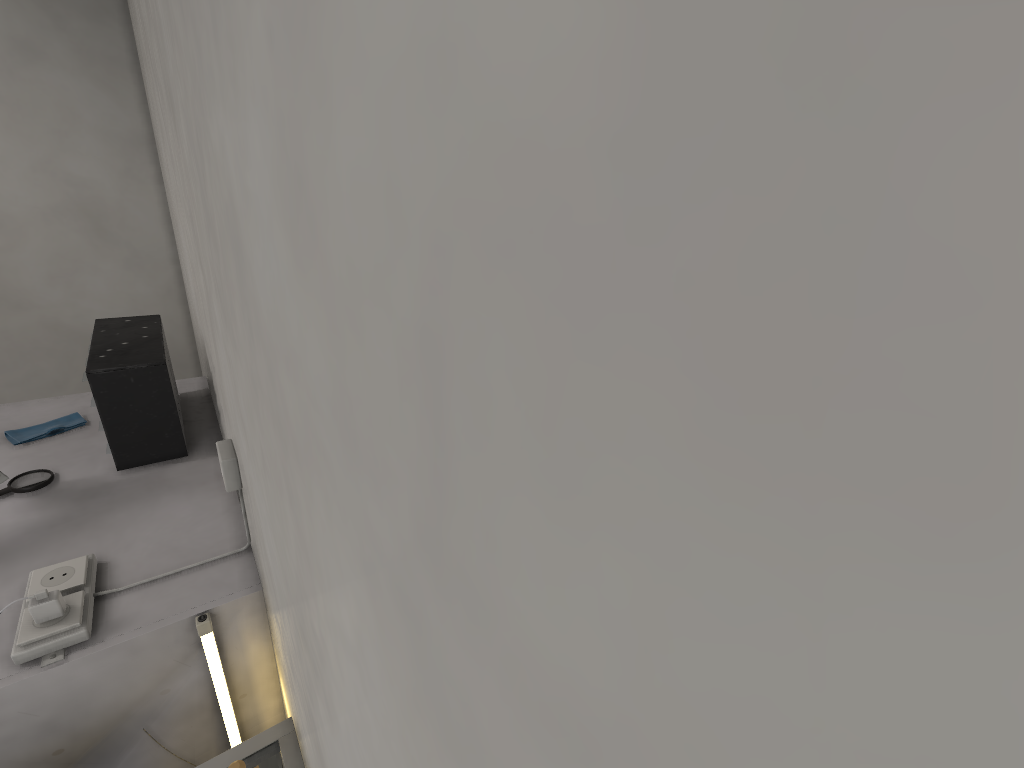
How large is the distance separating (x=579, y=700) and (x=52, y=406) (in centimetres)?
204.7

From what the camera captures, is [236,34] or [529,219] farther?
[236,34]

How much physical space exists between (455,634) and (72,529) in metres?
1.399

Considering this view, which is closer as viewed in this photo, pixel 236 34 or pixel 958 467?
pixel 958 467

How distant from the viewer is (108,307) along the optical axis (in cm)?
209.9

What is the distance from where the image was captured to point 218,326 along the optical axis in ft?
2.335

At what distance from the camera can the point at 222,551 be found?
1062 millimetres

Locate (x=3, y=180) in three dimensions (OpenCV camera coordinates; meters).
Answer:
(-1.929, -0.772, 1.762)

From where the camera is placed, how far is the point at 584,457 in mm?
70

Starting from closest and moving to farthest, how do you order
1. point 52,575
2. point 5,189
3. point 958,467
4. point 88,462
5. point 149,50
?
1. point 958,467
2. point 52,575
3. point 149,50
4. point 88,462
5. point 5,189

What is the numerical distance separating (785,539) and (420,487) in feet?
0.322

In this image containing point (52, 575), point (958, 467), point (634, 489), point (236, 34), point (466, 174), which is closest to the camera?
point (958, 467)

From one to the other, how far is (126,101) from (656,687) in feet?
8.712

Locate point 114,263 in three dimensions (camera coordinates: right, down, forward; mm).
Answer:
(-1752, -531, 2048)

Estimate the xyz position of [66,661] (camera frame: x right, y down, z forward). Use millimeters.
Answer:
(-784, 488, 817)

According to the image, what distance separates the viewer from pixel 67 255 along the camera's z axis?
195.0 cm

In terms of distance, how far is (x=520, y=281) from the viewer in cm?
7.6

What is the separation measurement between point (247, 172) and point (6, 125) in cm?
238.6

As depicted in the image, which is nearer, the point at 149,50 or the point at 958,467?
the point at 958,467

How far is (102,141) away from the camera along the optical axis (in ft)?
6.132

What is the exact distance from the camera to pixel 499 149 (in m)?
0.074

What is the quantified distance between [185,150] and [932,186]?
82.8cm

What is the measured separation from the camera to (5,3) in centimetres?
159.7
